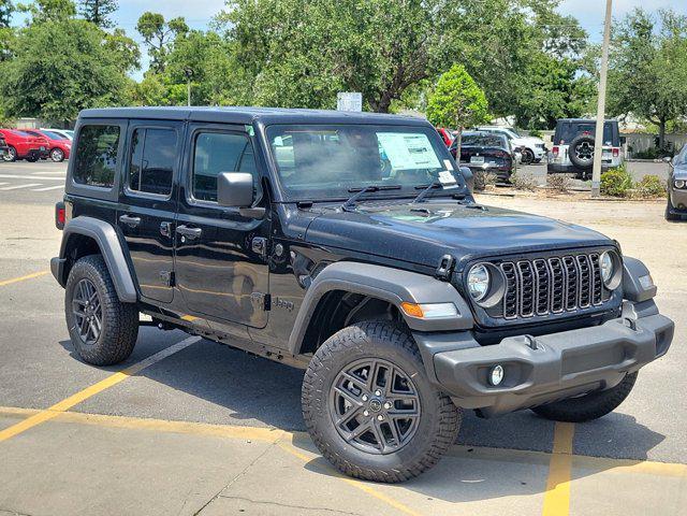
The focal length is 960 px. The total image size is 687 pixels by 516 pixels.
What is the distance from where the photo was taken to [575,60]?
68.5 m

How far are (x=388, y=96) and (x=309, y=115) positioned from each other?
24333 millimetres

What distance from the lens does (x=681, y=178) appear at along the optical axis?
672 inches

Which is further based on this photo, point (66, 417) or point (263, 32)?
point (263, 32)

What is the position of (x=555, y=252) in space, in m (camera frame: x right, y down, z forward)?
(1.07, -0.03, 4.84)

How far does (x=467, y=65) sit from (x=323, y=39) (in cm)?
450

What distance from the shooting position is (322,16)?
90.2ft

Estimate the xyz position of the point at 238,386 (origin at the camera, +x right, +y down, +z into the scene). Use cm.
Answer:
(-72, 88, 654)

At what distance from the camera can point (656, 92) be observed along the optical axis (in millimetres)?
47031

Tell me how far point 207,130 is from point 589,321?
8.53ft

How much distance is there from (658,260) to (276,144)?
859 centimetres

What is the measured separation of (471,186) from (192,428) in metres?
2.42

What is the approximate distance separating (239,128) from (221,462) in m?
1.98

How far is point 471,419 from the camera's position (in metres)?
5.91

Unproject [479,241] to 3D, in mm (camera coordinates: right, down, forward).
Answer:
(667, -82, 4699)

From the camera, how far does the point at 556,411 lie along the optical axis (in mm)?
5801

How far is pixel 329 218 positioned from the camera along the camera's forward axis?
521 cm

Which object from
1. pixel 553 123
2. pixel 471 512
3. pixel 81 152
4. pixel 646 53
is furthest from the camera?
pixel 553 123

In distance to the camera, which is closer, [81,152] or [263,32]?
[81,152]

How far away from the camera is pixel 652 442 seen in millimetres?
5484

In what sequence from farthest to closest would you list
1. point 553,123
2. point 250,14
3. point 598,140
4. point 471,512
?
1. point 553,123
2. point 250,14
3. point 598,140
4. point 471,512

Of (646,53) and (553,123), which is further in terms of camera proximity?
(553,123)

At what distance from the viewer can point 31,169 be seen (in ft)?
112
